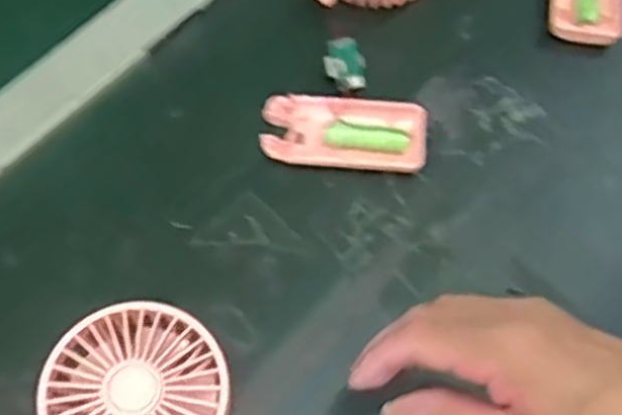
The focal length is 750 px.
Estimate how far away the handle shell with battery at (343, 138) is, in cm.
44.8
